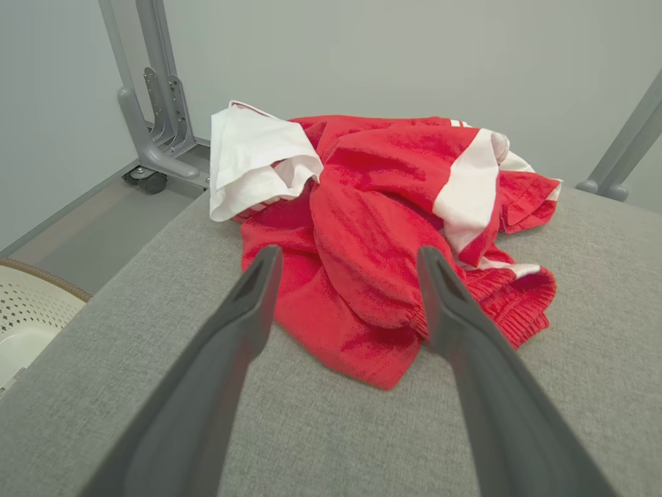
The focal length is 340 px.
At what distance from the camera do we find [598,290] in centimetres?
26.7

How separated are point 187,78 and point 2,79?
0.376 meters

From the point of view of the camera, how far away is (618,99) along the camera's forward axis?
1.802ft

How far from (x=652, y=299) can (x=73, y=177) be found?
0.931 m

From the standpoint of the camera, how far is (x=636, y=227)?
1.117 feet

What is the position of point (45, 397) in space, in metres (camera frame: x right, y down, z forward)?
(-0.171, 0.090, 0.200)

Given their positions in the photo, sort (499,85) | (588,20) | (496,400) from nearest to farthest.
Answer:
(496,400) < (588,20) < (499,85)

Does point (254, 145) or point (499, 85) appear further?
point (499, 85)

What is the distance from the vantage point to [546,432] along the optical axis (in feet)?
0.182

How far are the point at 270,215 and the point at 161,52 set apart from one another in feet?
2.435

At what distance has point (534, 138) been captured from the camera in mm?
641

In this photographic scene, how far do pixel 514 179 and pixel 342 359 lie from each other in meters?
0.234

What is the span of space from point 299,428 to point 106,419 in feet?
0.364

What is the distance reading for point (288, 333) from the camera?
22.2 cm

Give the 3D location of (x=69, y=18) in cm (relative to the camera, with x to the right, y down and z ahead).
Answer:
(-47.5, -41.6, 58.1)

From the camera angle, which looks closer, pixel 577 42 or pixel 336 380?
pixel 336 380

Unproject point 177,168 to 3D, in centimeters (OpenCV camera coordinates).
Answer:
(-38.1, -20.0, 83.5)

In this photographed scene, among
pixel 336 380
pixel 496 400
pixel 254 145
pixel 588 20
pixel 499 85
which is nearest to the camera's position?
pixel 496 400

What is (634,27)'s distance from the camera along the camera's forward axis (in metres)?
0.479

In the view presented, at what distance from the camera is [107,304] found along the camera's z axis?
0.817 feet

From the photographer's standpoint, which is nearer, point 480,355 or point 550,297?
point 480,355

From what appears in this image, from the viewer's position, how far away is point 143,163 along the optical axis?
2.738 ft

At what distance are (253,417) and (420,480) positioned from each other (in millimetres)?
96
